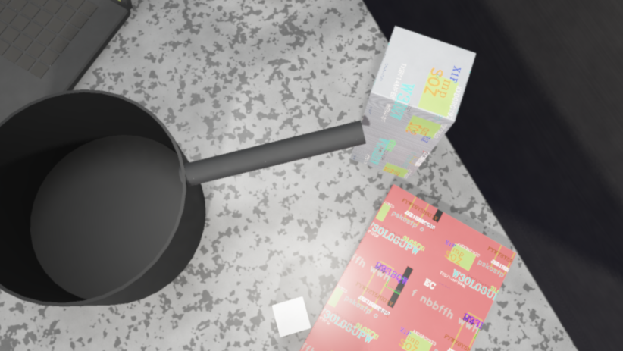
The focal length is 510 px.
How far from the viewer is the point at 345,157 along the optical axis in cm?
59.5

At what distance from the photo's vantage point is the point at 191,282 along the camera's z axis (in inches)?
21.85

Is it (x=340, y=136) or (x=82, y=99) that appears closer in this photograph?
(x=340, y=136)

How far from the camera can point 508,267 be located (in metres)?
0.556

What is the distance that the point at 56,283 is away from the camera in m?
0.549

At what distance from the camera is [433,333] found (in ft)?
1.760

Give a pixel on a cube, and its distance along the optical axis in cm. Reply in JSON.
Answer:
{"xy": [291, 316], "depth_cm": 51.7}

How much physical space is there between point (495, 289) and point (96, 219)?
0.443 metres

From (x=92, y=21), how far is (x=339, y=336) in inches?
18.49

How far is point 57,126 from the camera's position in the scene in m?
0.535

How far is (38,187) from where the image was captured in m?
0.573

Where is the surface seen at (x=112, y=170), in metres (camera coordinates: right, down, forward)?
(-0.225, -0.006, 0.582)

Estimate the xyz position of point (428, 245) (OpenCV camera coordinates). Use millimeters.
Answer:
(129, 77, 561)

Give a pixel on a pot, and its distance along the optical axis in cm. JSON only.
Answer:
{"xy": [103, 197], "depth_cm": 57.4}

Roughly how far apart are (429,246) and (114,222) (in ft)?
1.141

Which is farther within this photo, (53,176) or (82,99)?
(53,176)

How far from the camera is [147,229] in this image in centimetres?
56.5

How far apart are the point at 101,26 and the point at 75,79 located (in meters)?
0.073

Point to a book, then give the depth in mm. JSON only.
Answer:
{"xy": [408, 293], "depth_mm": 547}

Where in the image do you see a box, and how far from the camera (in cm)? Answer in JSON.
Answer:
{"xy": [412, 101], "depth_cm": 41.3}

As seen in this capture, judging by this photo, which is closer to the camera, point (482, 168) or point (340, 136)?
point (340, 136)
